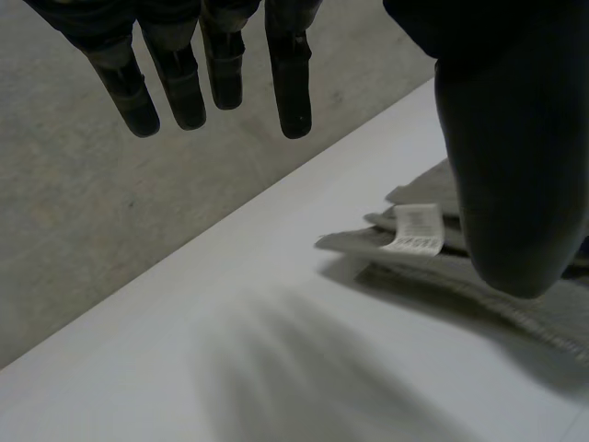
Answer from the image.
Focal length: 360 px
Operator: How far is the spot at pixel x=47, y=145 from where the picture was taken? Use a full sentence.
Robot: The spot at pixel x=47, y=145 appears at a camera distance of 49.1 cm.
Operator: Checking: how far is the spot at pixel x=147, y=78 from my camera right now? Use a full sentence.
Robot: The estimated depth of the spot at pixel x=147, y=78 from the camera is 53.6 cm.
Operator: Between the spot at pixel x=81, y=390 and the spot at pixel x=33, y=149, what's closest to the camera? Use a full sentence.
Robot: Looking at the spot at pixel x=81, y=390 and the spot at pixel x=33, y=149, what sits nearer the lens is the spot at pixel x=81, y=390.
